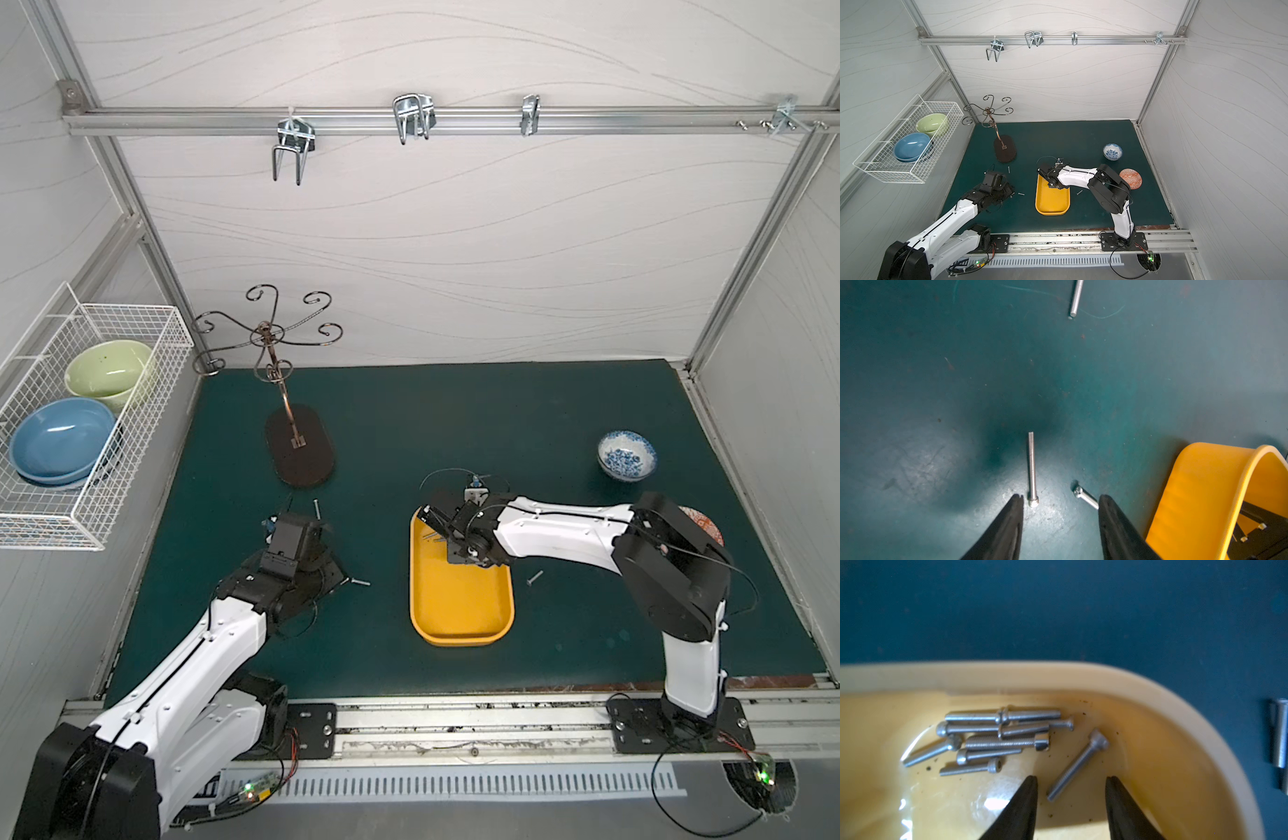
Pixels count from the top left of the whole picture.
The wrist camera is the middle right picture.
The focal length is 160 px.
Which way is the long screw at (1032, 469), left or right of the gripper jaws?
left

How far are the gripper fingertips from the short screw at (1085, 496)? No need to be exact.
5 cm

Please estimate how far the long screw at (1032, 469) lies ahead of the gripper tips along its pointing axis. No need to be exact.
3 cm

